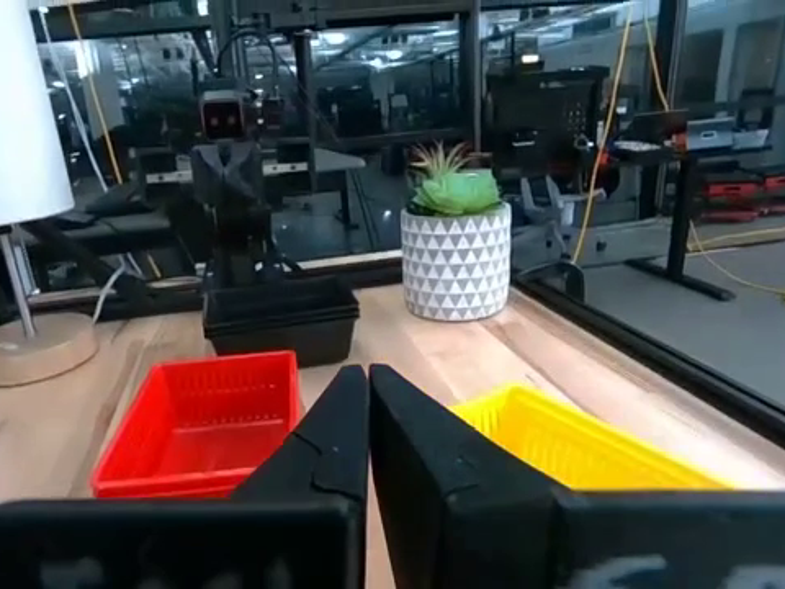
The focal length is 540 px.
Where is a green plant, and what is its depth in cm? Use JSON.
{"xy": [457, 190], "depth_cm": 60.2}
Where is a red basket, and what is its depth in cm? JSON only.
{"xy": [213, 414], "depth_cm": 42.9}
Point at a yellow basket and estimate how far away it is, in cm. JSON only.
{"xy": [558, 439], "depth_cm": 31.6}
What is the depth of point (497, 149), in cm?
241.6
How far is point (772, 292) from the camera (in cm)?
278.0
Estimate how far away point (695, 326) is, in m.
2.50
